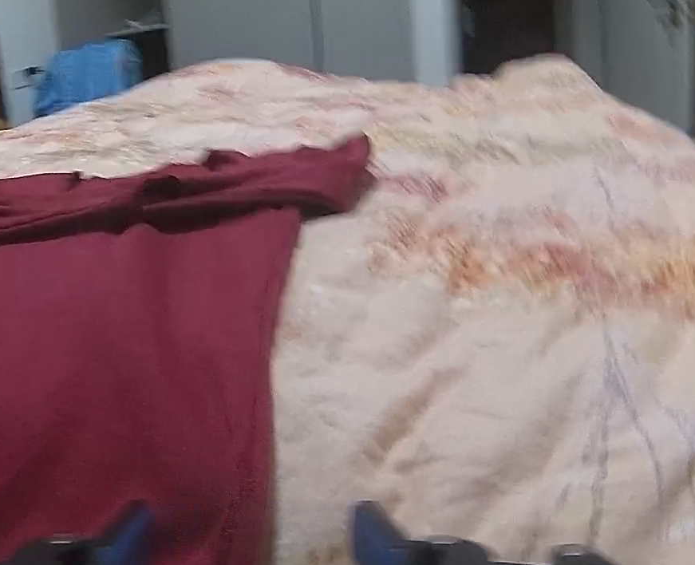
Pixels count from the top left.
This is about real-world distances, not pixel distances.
As the crow flies, point (601,356) to point (561,495) is 0.09m.
As the crow flies, point (557,35) to point (192,200) is 4.37m.
As the crow flies, point (271,122) to point (385,389) is 0.83m.
Point (557,35) lies at roughly 4.01m from the camera.
Between point (271,122) and point (385,389), the one lying at greater depth is point (271,122).
